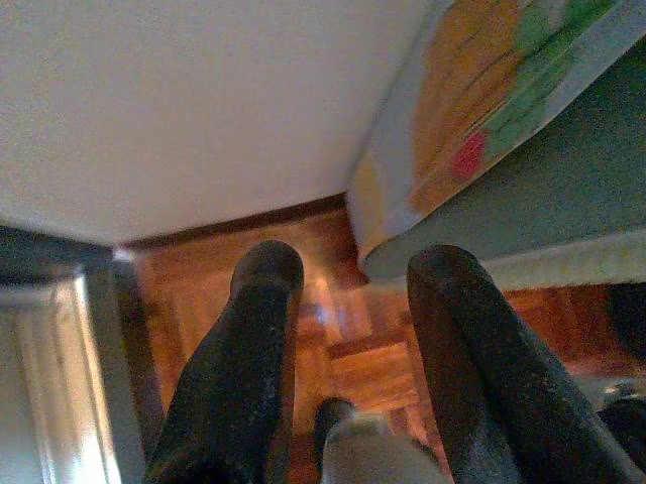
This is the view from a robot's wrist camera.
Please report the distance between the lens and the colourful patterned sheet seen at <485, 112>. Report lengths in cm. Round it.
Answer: 19 centimetres
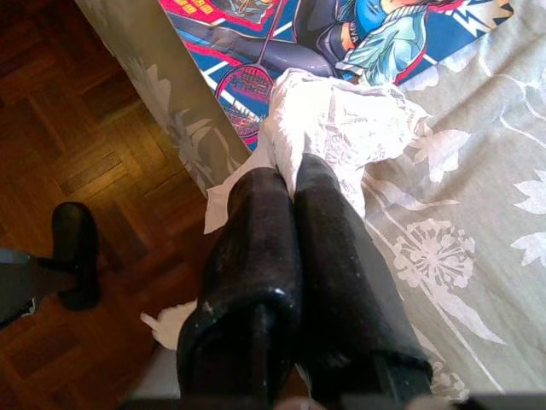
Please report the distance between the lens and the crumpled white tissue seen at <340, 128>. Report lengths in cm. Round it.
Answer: 12 centimetres
